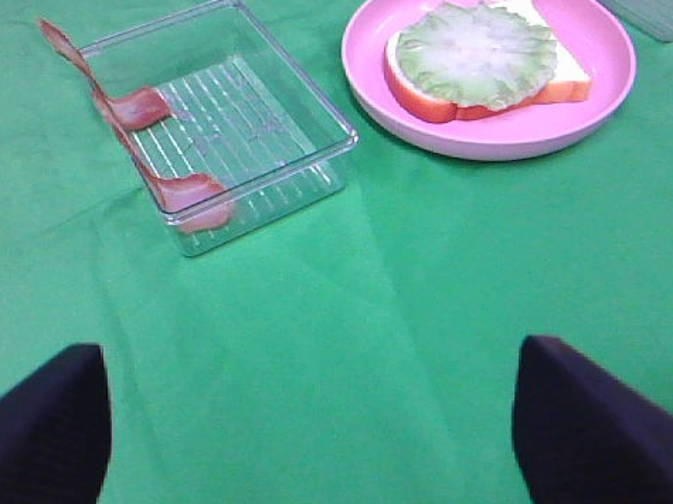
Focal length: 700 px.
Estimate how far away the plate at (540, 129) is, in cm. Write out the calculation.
Physical span ≈ 20.9 cm
Edges: (341, 53), (635, 72)
Span in pixels = √((635 − 341)² + (72 − 53)²) = 295 px
Depth = focal length × physical span / span in pixels = 700 × 20.9 / 295 = 49.6 cm
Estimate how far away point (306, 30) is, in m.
0.595
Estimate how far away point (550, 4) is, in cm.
56.4
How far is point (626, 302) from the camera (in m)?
0.410
